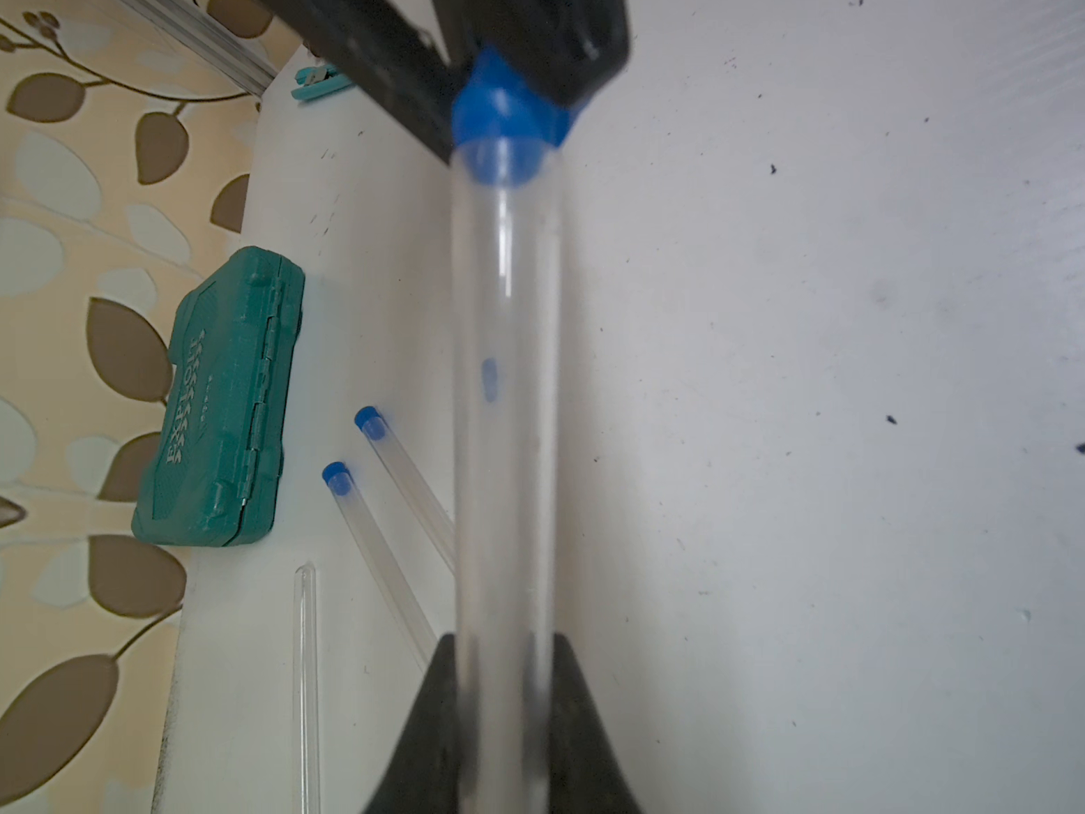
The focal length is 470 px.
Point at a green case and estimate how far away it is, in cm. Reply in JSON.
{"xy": [210, 478], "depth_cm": 35.7}
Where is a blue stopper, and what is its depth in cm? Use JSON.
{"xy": [374, 428], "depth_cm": 31.5}
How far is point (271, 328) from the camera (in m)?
0.403
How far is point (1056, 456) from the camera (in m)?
0.126
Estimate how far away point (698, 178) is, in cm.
21.0
